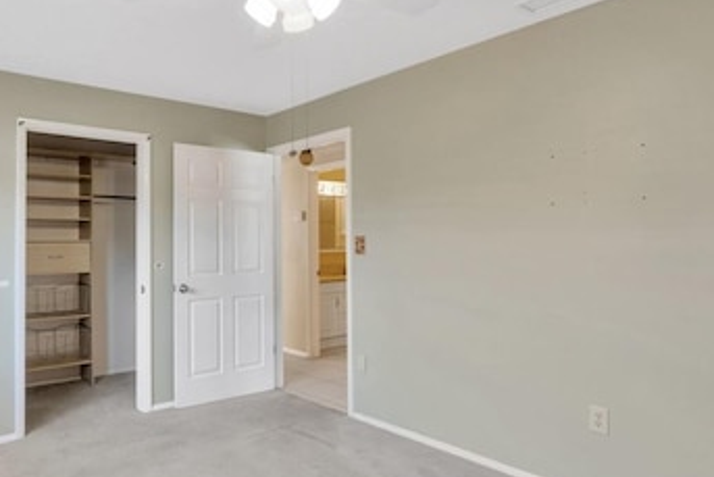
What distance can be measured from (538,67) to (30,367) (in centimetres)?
432

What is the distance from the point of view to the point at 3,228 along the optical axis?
310 cm

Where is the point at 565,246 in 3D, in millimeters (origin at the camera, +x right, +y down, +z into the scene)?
(1001, 48, 2959)

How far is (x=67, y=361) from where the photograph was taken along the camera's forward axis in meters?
4.55

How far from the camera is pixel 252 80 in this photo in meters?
3.70

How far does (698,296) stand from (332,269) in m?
4.60

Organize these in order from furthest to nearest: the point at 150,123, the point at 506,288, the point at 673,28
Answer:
the point at 150,123 → the point at 506,288 → the point at 673,28

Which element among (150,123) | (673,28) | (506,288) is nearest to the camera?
(673,28)

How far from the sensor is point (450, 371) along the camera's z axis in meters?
3.40

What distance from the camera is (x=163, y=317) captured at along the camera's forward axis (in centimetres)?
394

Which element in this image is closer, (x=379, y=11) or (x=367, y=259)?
(x=379, y=11)

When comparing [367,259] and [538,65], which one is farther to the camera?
[367,259]

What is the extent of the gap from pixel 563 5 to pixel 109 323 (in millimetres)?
4400

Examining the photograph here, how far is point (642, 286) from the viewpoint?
2.72 meters

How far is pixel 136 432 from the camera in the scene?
11.1ft

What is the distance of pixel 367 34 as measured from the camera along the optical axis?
305 cm

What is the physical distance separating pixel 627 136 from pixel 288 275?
4.03 meters

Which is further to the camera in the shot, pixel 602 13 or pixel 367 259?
pixel 367 259

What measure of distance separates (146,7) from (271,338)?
2865 millimetres

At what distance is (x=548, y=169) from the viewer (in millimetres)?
3028

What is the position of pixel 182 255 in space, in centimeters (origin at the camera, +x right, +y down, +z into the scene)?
(-136, 13, 402)

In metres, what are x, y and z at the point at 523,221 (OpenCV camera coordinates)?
(0.85, -0.08, 3.11)

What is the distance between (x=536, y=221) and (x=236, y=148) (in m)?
2.47
